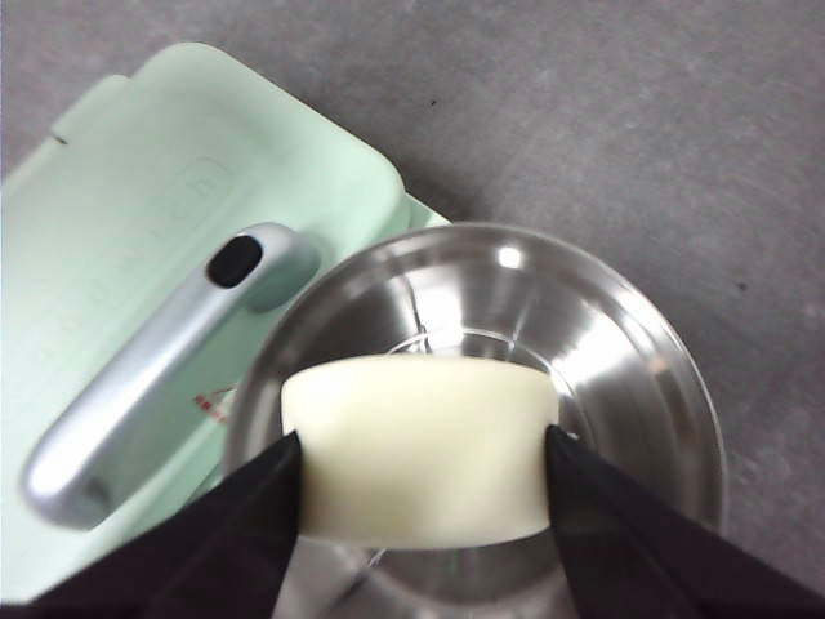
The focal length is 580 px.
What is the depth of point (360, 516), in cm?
10.7
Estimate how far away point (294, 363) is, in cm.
20.3
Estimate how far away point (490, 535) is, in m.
0.107
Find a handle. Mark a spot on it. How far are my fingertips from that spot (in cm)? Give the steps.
Where the fingertips would meet: at (427, 447), depth ≈ 12.3 cm
Handle: at (110, 439), depth ≈ 20.7 cm
Forward = object depth − fingertip depth = 20.7 − 12.3 = 8.4 cm
Right of the fingertips ≈ -11.2 cm
Down from the fingertips ≈ 1.7 cm
Distance = √(forward² + right² + down²) = √(8.4² + (-11.2)² + 1.7²) = 14.1 cm
